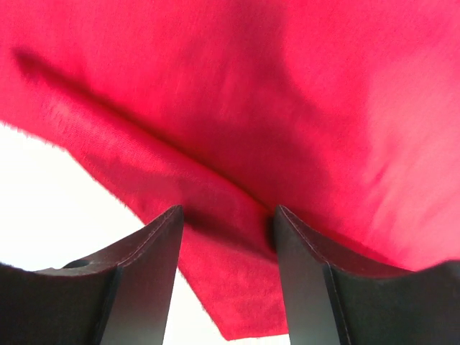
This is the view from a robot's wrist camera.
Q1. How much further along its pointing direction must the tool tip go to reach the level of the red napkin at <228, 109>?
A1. 1.0 inches

